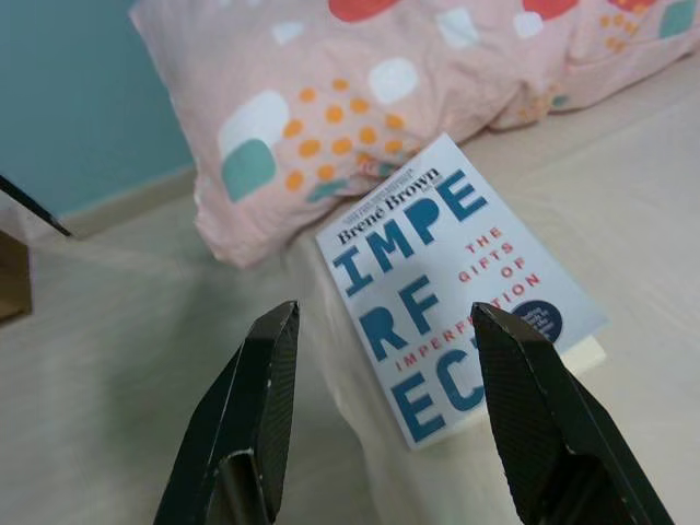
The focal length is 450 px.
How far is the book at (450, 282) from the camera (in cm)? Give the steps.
Physical size ≈ 14.6 cm
Edges: (355, 329), (537, 240)
Apparent size = √((537 - 355)² + (329 - 240)²) = 203 px
Depth = focal length × physical size / apparent size = 450 × 14.6 / 203 = 32.4 cm
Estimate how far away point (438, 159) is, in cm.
36.4
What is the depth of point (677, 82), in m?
0.45
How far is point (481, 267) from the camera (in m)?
0.31
